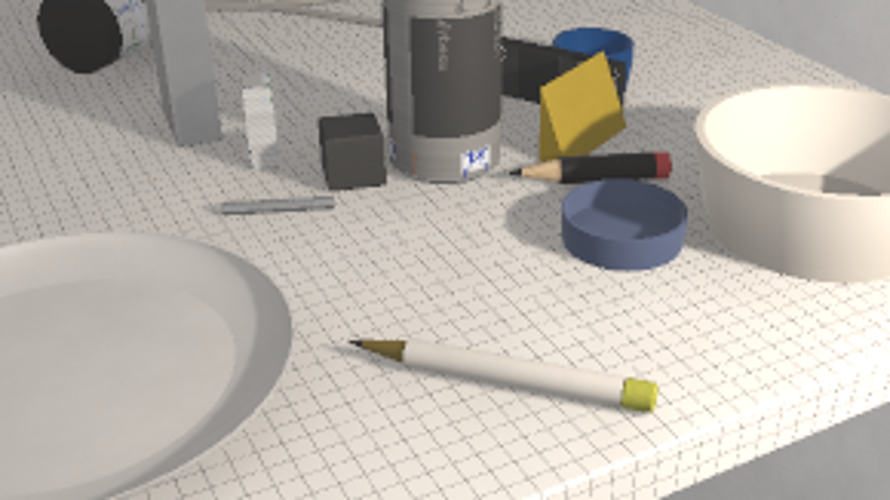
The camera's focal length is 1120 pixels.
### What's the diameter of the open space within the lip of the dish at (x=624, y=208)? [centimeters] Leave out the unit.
6.2

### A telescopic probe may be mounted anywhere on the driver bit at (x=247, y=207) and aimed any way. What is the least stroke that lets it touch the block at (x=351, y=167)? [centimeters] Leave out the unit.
1.3

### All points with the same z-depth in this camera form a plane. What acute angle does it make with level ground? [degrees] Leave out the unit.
59

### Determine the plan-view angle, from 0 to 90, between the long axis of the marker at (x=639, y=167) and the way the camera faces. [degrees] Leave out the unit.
86

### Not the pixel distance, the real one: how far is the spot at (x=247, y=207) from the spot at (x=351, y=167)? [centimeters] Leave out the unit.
6.2

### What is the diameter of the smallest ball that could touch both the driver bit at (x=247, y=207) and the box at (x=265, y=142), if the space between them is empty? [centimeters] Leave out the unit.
4.6

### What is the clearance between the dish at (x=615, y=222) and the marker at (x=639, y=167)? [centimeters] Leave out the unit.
2.6

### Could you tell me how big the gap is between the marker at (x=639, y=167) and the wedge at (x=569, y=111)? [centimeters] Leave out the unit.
1.0

